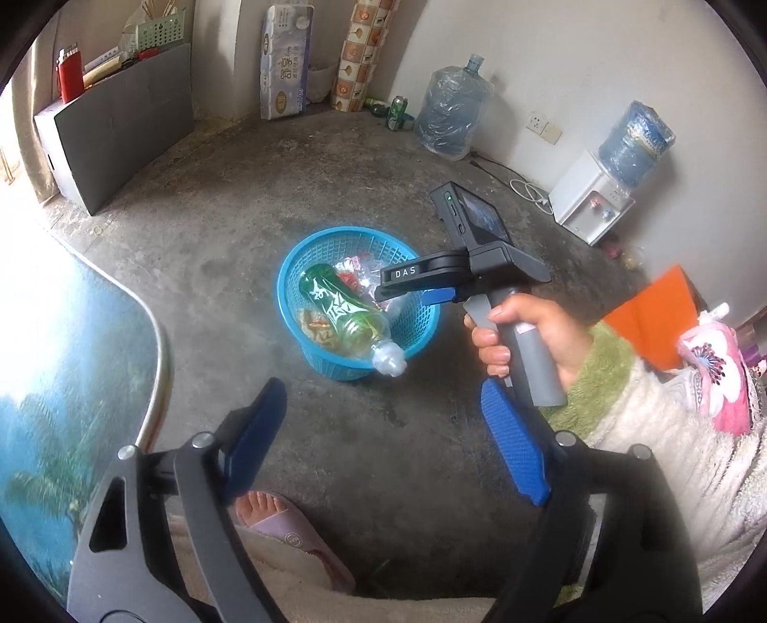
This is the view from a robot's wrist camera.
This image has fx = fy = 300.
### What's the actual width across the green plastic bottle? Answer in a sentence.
I'd say 6.5 centimeters.

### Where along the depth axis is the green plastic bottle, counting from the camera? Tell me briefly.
39.0 centimeters.

